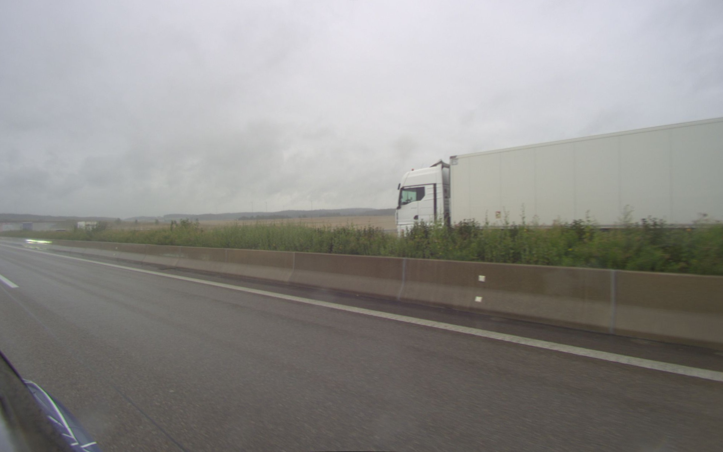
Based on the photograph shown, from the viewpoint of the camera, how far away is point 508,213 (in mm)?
13639

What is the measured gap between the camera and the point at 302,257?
9.67 meters

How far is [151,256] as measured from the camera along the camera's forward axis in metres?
16.3

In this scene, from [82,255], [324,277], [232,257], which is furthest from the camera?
[82,255]

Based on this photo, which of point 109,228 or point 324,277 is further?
point 109,228

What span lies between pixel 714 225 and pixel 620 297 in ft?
25.5

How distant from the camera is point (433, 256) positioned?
297 inches

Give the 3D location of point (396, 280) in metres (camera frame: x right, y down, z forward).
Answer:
(0.83, 1.09, 7.61)

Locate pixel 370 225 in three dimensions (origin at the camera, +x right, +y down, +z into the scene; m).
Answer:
(0.36, 0.03, 9.39)

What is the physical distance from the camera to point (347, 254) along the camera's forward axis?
8985 millimetres

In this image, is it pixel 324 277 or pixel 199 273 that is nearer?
pixel 324 277

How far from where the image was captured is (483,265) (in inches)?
253

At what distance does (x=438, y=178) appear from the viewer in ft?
51.5

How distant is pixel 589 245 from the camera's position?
597 centimetres

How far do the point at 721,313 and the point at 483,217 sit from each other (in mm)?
9985

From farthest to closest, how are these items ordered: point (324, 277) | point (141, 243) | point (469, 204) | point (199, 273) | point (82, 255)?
point (82, 255) > point (141, 243) > point (469, 204) > point (199, 273) > point (324, 277)

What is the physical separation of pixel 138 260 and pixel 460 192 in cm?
1450

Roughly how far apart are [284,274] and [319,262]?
1.32 meters

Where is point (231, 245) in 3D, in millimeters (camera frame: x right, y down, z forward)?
(-4129, 676, 12499)

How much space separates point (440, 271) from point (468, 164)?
29.7ft

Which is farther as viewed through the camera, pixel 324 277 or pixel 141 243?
pixel 141 243

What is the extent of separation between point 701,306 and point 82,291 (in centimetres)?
1226

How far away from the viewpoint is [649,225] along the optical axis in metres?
11.0
